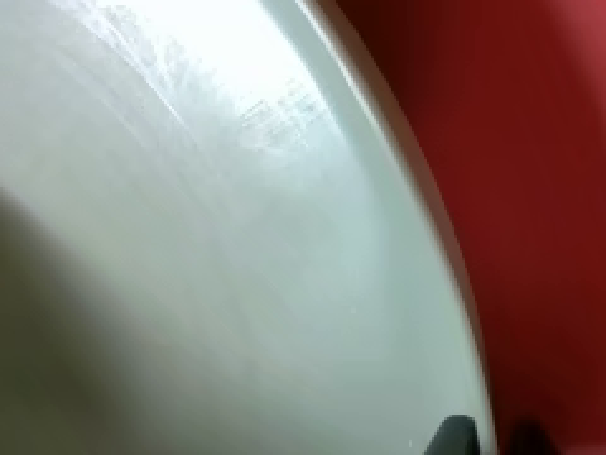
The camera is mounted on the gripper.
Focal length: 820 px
> please estimate depth for the spot at column 357, row 211
(in cm)
Its depth is about 9.9 cm.
> please estimate depth for the spot at column 193, row 337
(in cm)
Its depth is about 12.0 cm.
> please estimate depth for the spot at column 233, row 39
(in cm)
Its depth is about 10.0 cm.
